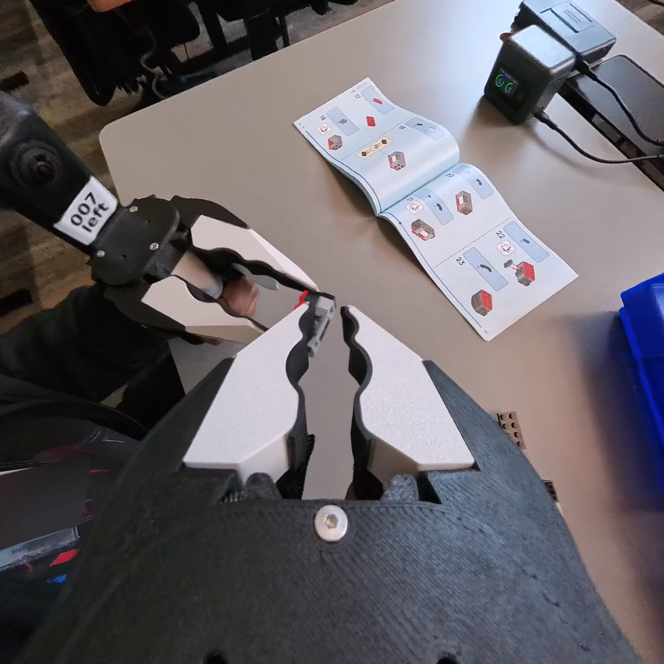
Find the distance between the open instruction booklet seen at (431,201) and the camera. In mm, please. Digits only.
320

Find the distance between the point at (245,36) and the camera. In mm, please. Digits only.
1493

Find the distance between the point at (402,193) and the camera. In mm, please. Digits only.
334

